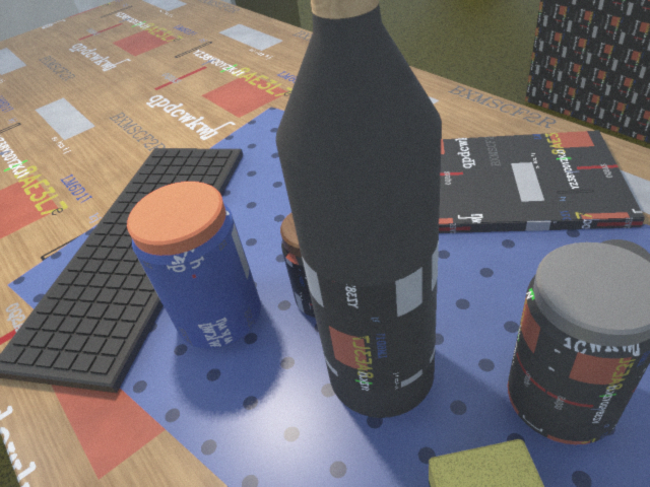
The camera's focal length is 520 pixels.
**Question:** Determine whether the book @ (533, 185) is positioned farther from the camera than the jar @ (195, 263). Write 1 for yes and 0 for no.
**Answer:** 1

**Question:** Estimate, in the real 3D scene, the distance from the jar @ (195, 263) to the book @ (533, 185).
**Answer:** approx. 0.371 meters

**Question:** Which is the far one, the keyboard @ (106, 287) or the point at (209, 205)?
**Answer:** the keyboard @ (106, 287)

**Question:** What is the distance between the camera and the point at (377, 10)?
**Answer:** approx. 0.226 meters

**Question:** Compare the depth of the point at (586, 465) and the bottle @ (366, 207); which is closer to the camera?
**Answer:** the bottle @ (366, 207)

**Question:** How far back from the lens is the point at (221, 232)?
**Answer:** approx. 0.404 meters

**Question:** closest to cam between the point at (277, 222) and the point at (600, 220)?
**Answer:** the point at (600, 220)

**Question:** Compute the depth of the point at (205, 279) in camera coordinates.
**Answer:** approx. 0.407 meters

